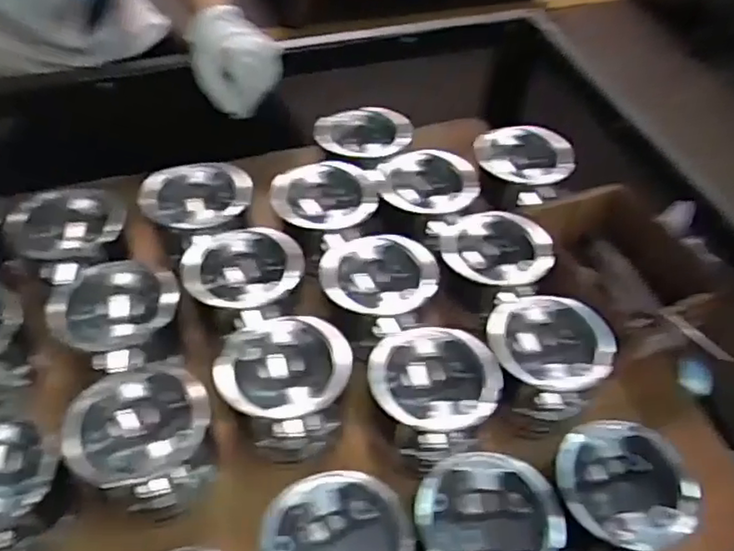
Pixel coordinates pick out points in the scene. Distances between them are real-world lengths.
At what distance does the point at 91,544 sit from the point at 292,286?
0.30 m

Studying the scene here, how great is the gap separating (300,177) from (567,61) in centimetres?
45.3

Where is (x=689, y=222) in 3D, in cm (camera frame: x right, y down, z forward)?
(35.0, -5.7, 69.7)

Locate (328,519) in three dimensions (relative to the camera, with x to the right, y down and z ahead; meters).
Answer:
(-0.031, 0.200, 0.533)

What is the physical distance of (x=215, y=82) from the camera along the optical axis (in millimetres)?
799

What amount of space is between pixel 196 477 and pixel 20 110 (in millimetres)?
562

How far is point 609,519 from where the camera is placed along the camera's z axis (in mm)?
556

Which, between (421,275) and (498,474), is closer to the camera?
(498,474)

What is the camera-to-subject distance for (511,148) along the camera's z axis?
87.5 centimetres

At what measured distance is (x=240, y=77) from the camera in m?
0.80

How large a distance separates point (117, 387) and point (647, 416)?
0.58m

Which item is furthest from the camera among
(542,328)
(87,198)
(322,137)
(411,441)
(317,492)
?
(322,137)

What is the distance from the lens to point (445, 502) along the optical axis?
0.56 meters

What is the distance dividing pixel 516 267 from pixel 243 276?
0.30 metres

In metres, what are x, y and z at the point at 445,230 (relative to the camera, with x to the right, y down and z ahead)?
(0.092, -0.053, 0.762)

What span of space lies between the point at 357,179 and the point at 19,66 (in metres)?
0.43

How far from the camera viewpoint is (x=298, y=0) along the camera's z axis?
2.06 meters

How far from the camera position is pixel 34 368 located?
662 millimetres

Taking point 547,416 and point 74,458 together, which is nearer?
point 74,458

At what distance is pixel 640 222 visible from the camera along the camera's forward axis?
2.639 feet

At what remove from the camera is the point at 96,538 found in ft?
1.93

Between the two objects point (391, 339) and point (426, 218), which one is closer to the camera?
point (391, 339)

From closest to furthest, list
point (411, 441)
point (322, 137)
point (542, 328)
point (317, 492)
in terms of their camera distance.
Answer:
1. point (317, 492)
2. point (411, 441)
3. point (542, 328)
4. point (322, 137)
